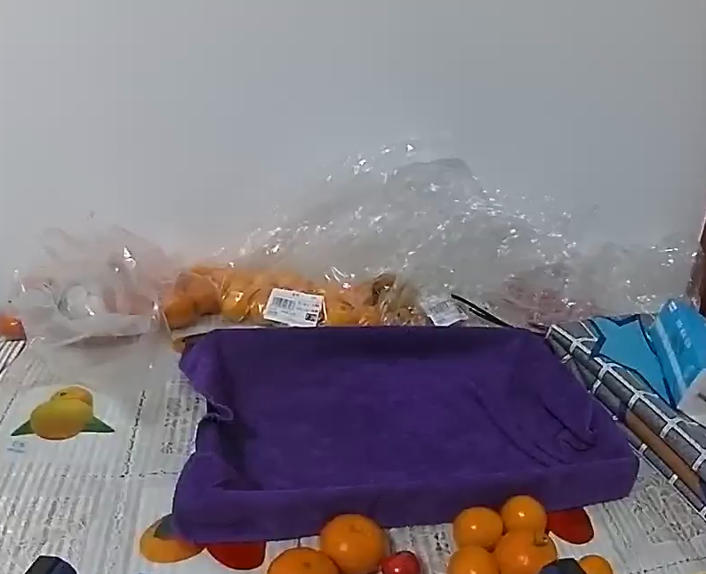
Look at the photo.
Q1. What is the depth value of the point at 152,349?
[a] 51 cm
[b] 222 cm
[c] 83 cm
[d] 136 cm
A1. a

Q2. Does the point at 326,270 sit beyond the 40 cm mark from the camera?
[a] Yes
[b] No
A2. a

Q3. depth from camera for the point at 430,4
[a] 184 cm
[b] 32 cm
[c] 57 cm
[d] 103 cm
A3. c

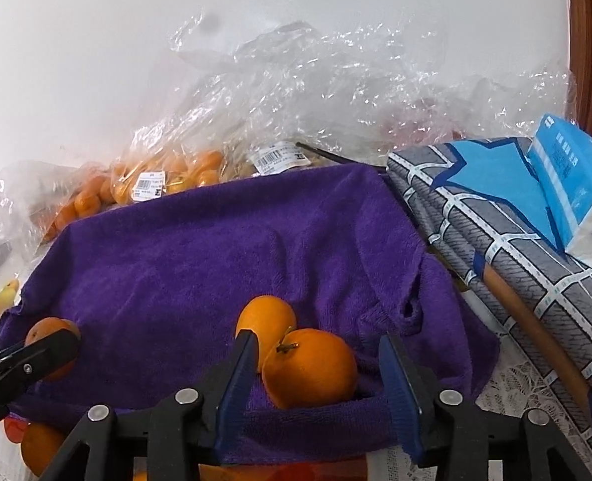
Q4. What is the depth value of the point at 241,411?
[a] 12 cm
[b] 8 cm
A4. b

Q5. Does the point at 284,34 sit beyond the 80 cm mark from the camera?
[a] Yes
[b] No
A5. b

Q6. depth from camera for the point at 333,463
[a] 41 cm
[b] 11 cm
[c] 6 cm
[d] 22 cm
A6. b

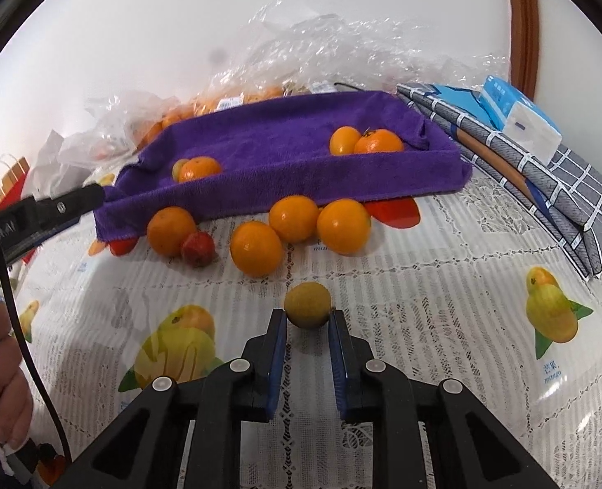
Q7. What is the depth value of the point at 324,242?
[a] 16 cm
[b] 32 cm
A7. a

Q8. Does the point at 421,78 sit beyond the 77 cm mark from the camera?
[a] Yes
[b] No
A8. b

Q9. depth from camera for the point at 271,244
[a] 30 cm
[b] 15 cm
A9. b

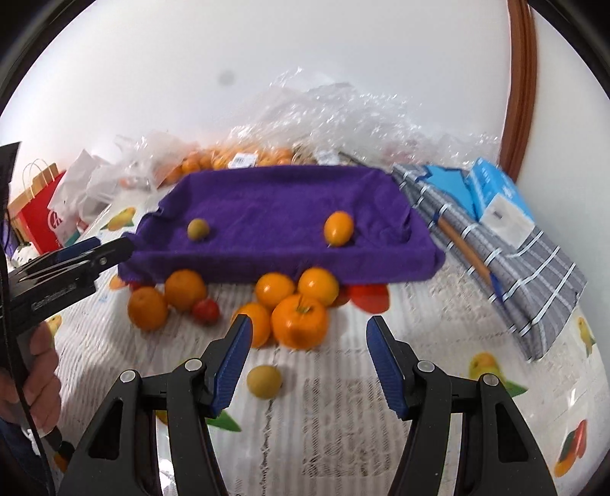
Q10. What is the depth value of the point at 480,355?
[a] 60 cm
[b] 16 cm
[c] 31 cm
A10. b

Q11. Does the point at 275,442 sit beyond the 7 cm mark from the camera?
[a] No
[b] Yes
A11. b

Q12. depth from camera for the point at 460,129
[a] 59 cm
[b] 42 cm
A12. b

